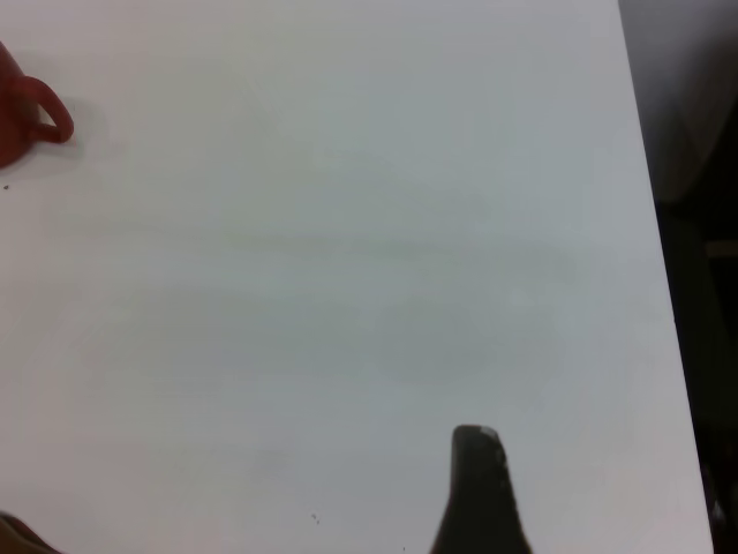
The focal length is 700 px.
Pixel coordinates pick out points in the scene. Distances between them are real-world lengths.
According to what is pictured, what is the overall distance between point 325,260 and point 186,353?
126 mm

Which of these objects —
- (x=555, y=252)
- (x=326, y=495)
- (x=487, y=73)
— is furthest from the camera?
(x=487, y=73)

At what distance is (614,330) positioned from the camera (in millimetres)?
525

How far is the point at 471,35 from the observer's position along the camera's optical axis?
2.193 feet

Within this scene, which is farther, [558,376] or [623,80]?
[623,80]

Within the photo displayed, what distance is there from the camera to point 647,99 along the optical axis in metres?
1.039

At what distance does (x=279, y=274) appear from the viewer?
0.538m

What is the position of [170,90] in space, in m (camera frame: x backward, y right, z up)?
(-0.622, -0.170, 0.170)

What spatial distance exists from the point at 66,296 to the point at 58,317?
0.018 meters

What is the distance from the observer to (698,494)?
46.9 centimetres

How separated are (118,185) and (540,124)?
0.362m

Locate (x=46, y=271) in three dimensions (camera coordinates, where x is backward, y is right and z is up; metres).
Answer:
(-0.532, -0.237, 0.008)

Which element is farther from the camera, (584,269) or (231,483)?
(584,269)

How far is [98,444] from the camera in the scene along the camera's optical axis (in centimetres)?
47.1

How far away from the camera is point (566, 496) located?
465mm

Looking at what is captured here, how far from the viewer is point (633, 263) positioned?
0.553 meters

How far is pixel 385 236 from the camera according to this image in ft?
1.829

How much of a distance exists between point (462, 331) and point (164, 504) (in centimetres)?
23.7

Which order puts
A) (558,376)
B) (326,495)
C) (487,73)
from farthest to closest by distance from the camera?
(487,73) > (558,376) > (326,495)

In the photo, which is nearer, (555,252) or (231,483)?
(231,483)

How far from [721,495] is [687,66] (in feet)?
1.951

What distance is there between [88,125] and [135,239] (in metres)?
0.126

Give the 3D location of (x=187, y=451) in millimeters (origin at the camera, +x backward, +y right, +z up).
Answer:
(-471, -117, -113)
